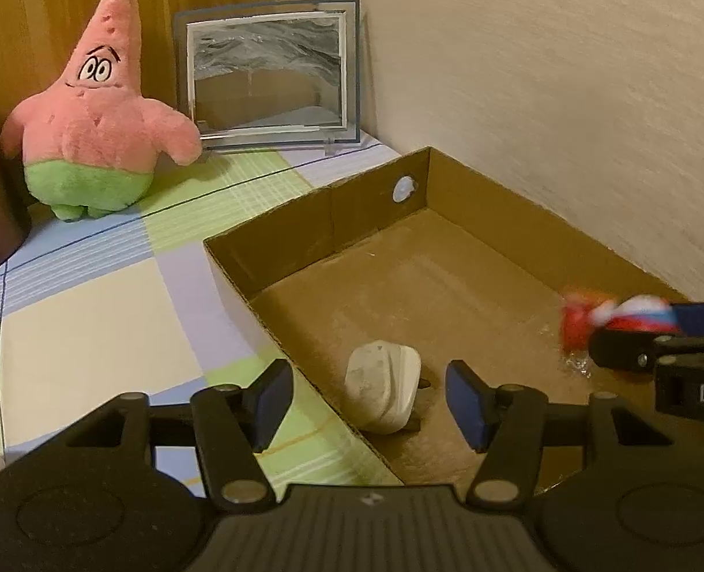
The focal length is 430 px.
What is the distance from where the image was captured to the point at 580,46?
0.799 feet

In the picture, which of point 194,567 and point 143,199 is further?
point 143,199

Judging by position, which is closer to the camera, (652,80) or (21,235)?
(652,80)

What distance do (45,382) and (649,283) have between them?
436 mm

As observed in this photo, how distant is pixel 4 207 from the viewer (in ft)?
1.127

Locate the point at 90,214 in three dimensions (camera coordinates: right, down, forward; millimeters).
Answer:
(-283, -73, 399)

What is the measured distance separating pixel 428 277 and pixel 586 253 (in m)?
0.122

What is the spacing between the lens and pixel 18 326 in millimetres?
294

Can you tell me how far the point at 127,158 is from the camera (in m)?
0.365

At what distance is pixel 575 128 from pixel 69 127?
1.432 feet

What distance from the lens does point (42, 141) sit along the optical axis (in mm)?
323

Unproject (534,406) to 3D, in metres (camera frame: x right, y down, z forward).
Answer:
(0.041, 0.028, 0.090)

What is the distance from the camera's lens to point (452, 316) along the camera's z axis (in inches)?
11.87

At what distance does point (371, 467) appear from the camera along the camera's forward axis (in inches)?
7.22

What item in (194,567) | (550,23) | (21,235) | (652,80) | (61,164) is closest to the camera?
(194,567)

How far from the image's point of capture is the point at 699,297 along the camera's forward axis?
23.6cm

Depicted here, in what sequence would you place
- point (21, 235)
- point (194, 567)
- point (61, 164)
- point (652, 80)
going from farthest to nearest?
point (21, 235) > point (61, 164) > point (652, 80) > point (194, 567)

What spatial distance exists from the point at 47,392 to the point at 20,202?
25.8 centimetres

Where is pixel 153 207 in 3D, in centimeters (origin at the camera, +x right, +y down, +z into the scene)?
(-20.6, -7.9, 40.8)

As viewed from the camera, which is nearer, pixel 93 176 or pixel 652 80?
pixel 652 80

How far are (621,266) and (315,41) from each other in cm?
38.5

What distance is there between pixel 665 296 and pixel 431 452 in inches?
7.25

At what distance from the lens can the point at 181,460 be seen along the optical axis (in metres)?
0.224
